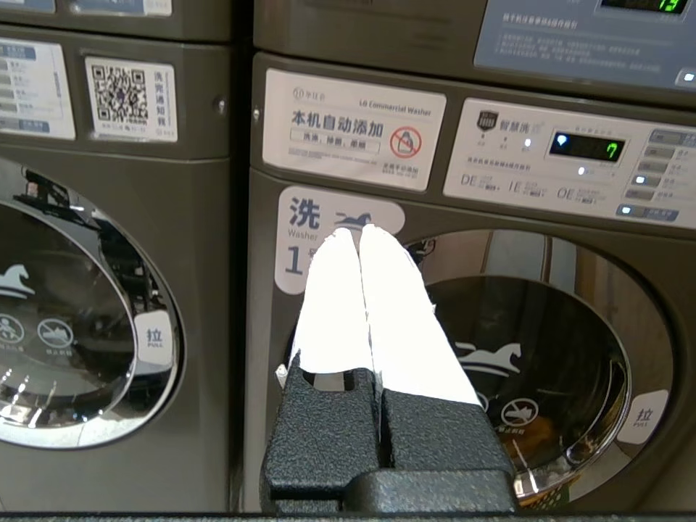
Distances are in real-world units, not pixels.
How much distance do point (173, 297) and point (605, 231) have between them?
55.1 centimetres

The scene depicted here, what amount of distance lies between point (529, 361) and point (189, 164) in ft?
1.702

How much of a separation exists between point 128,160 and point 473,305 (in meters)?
0.463

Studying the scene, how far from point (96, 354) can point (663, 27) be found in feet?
2.659

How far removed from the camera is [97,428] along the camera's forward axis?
0.776 m

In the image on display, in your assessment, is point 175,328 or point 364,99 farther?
point 175,328

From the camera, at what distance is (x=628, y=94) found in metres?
0.463

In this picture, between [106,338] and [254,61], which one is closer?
[254,61]

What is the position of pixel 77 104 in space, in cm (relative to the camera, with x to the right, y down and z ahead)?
(-30.6, -17.8, 51.6)

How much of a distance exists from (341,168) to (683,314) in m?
0.458

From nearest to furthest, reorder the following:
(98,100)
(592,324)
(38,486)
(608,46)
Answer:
(608,46)
(98,100)
(592,324)
(38,486)

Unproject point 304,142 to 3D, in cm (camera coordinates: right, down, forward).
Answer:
(-4.9, -13.0, 51.8)

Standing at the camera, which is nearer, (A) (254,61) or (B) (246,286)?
(A) (254,61)

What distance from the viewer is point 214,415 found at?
2.619 ft

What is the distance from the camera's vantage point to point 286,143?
0.522 m

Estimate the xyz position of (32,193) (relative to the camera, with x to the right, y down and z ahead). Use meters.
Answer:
(-0.404, -0.086, 0.578)

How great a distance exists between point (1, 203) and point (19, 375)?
31.3 cm

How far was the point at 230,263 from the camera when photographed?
2.175ft

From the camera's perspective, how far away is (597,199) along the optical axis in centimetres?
52.0

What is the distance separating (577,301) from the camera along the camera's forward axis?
607mm

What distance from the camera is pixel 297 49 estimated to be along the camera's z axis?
472 mm

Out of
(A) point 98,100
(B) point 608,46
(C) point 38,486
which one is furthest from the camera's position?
(C) point 38,486

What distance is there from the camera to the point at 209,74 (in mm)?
520
